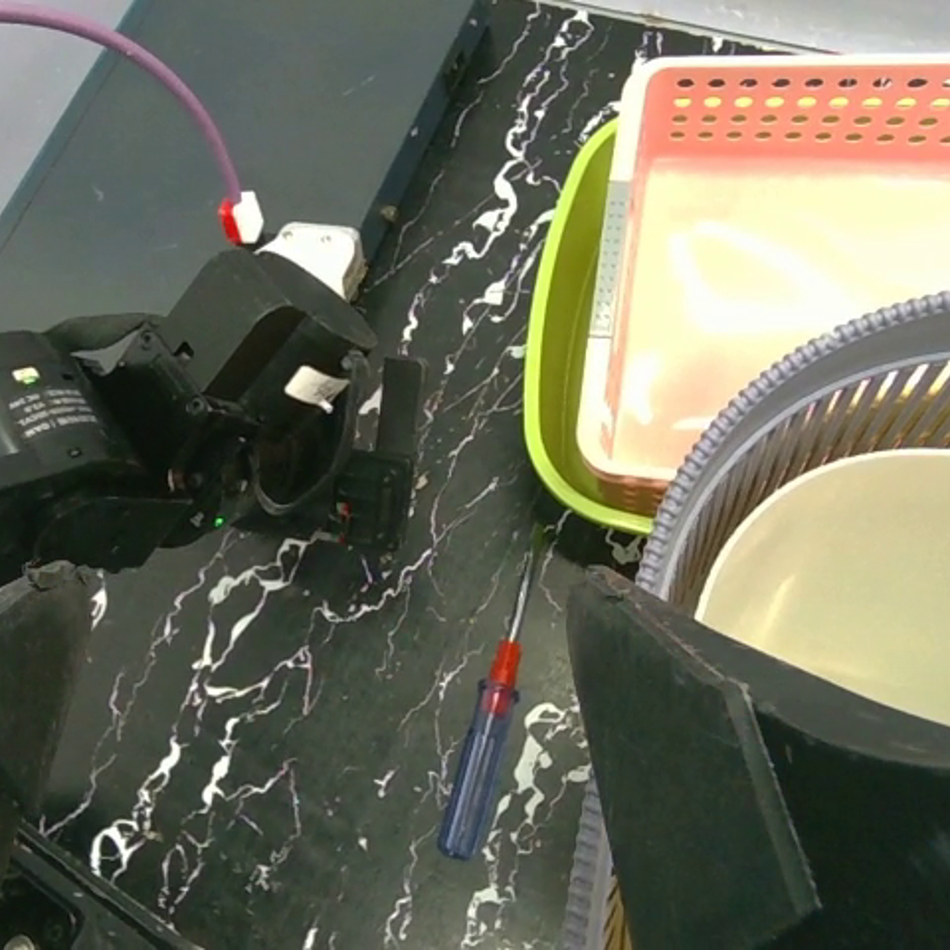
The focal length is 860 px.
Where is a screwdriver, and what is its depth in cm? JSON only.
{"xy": [466, 822], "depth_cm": 46.3}
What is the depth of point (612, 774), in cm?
12.4
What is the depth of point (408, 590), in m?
0.531
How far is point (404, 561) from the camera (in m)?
0.538
